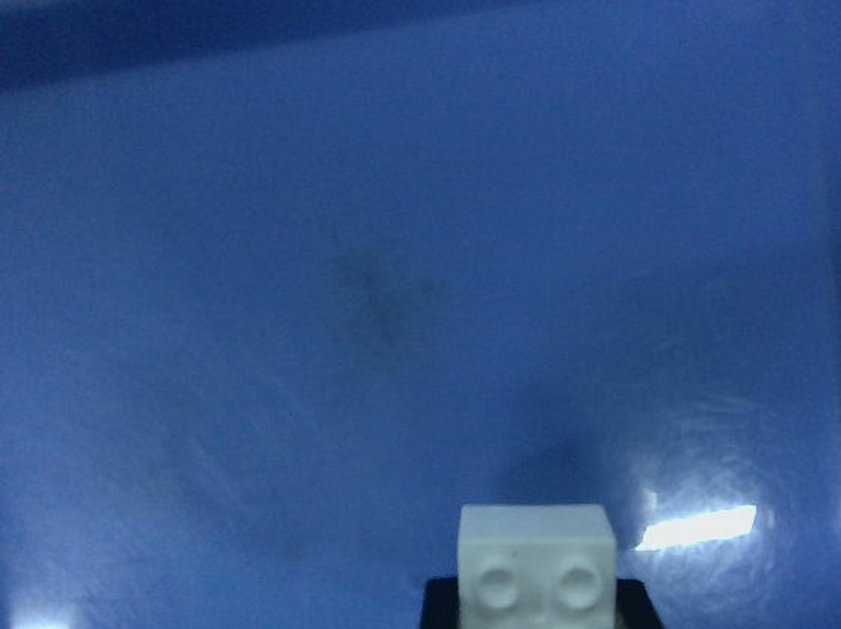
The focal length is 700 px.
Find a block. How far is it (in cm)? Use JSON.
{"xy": [538, 579], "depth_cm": 13.2}
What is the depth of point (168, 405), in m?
0.162
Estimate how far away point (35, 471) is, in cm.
16.3
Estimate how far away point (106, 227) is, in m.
0.157
